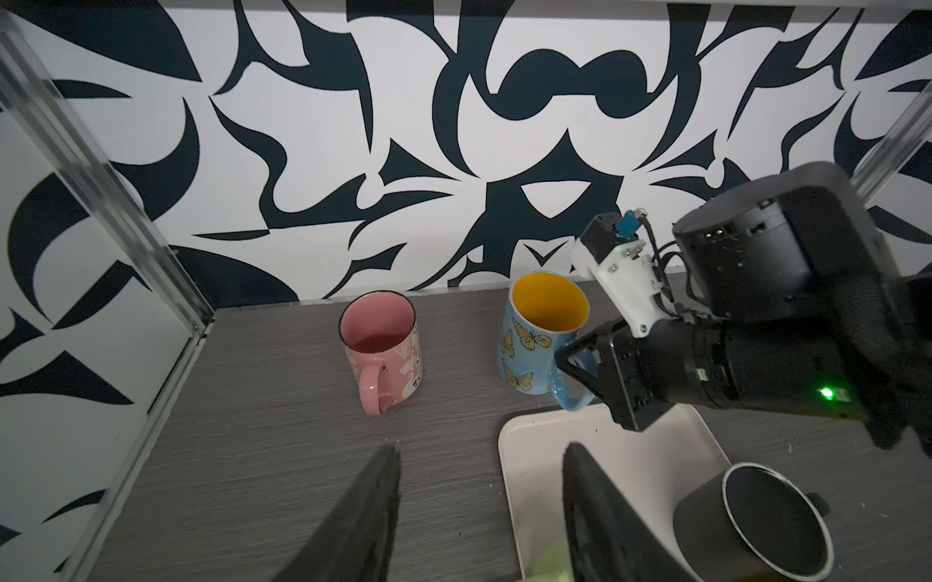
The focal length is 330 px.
> To increase the gap between the blue butterfly mug at x=548, y=306 and the black mug at x=749, y=526 by moving only the blue butterfly mug at x=548, y=306, do I sweep it right or left in the image?
left
> Relative to the gripper, which way, right or left in the camera view, is the blue handle's sideways misalignment?
right
> If someone named the wrong side of the pink ghost mug at x=376, y=320 for the blue handle from the camera's view, which side would a correction say: right or left?
right
> If the blue butterfly mug at x=548, y=306 stays put and the pink ghost mug at x=376, y=320 is nudged so they separate, which way is the pink ghost mug at x=376, y=320 nudged, right or left, as the camera sees it?
left
> Tapping the black mug at x=749, y=526 on its left edge sends it which way, toward the centre or away from the centre of the image?
away from the centre
